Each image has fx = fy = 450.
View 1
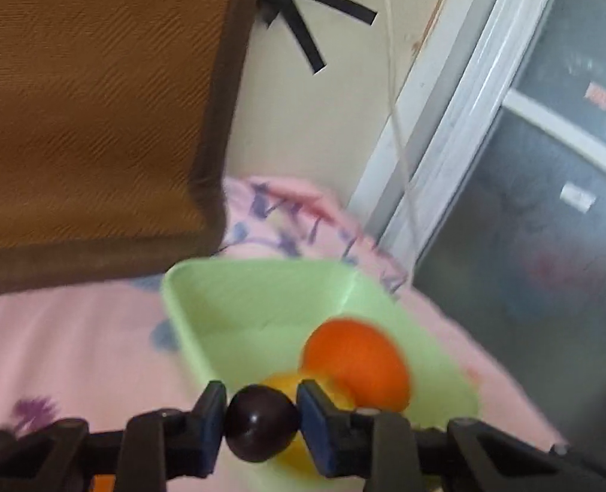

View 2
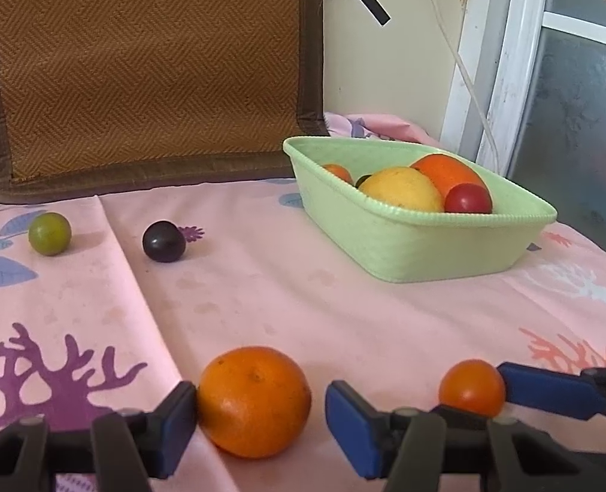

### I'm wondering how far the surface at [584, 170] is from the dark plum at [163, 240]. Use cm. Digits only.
51.2

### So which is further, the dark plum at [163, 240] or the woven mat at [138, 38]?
woven mat

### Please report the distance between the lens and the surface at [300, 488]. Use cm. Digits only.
13.5

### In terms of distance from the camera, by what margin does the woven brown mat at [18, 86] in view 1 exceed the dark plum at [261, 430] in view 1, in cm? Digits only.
13.5

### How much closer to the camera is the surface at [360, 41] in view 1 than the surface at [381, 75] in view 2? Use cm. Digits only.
9.6

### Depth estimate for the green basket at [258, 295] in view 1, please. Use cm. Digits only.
31.0

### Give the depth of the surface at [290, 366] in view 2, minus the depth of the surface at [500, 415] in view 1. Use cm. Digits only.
-19.2

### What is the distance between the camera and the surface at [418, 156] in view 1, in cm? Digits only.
56.9

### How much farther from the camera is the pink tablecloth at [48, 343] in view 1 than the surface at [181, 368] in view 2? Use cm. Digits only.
5.7

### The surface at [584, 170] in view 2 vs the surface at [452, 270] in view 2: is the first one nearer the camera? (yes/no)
no

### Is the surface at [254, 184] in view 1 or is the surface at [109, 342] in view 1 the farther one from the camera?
surface at [254, 184] in view 1

